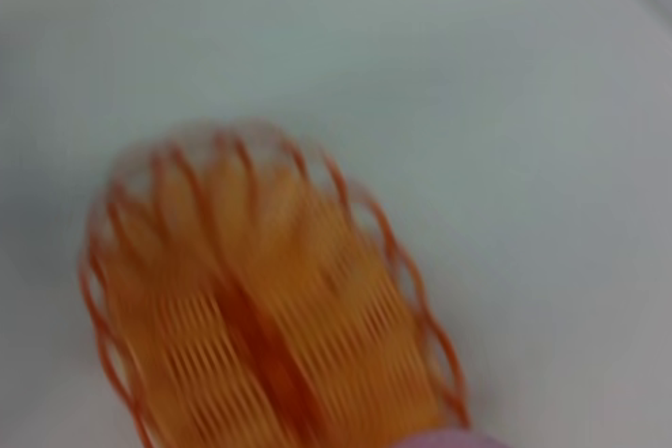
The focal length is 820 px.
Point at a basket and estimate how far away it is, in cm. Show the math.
Location: (265, 347)
Opposite edges: (117, 393), (401, 245)
Span in the image = sqrt((401 - 117)^2 + (393 - 245)^2) = 320 px
Real span: about 14.5 cm
Depth = focal length * real span / span in the image = 820 * 14.5 / 320 = 37.2 cm
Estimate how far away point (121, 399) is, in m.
0.344
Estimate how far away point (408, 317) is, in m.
0.342
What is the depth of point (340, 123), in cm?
43.6
